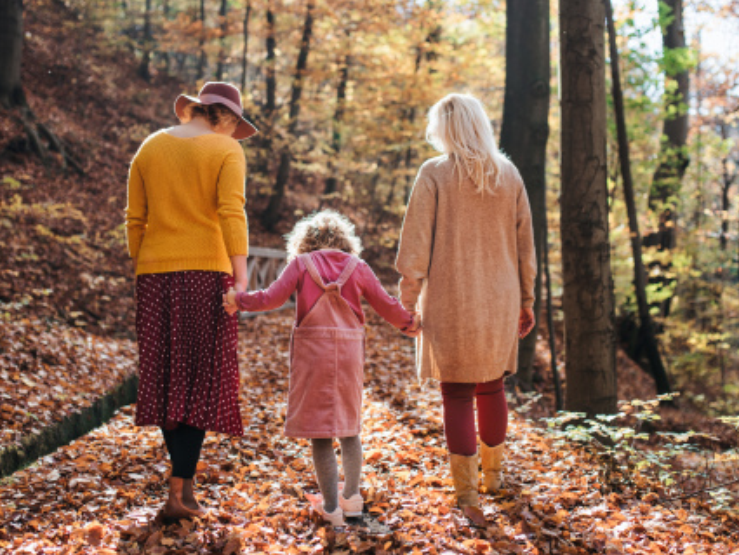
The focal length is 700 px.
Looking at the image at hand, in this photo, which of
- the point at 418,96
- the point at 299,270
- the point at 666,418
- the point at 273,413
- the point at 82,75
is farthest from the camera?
the point at 82,75

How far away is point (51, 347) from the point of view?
268 inches

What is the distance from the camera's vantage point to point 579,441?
5.14m

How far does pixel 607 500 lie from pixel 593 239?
74.4 inches

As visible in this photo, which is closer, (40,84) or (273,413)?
(273,413)

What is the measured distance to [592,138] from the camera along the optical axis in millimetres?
5037

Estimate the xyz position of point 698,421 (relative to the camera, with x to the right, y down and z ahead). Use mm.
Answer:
(5012, 2197, 10621)

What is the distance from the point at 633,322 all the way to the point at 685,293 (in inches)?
104

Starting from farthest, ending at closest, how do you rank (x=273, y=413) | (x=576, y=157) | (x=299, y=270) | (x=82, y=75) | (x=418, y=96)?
(x=82, y=75)
(x=418, y=96)
(x=273, y=413)
(x=576, y=157)
(x=299, y=270)

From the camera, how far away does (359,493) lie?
3.69 m

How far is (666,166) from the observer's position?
41.5 ft

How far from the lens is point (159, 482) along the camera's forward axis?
4.44 meters

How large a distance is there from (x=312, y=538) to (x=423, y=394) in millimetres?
4274

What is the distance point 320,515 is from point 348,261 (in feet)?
4.41

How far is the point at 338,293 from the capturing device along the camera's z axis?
3485 millimetres

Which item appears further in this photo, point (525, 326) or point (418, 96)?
point (418, 96)

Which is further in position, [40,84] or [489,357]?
[40,84]

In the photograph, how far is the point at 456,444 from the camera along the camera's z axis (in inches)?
145

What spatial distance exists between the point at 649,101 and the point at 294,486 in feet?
30.7

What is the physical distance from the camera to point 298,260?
351 cm

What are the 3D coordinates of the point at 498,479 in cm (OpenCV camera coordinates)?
(74, 116, 403)

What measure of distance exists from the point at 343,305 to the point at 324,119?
14630mm

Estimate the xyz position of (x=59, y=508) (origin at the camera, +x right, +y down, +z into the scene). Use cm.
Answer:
(-172, 129, 392)
